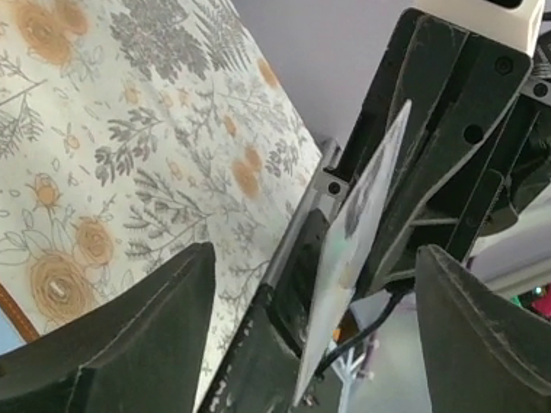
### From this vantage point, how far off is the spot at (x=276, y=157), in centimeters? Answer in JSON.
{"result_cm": 65.2}

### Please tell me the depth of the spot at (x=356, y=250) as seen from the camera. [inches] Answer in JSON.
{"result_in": 8.4}

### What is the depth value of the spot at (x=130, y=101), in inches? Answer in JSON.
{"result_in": 17.9}

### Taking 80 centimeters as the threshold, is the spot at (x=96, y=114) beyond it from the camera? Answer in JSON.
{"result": false}

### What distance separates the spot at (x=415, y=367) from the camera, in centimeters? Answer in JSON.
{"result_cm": 73.7}

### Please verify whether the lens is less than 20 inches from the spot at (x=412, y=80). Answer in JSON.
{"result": true}

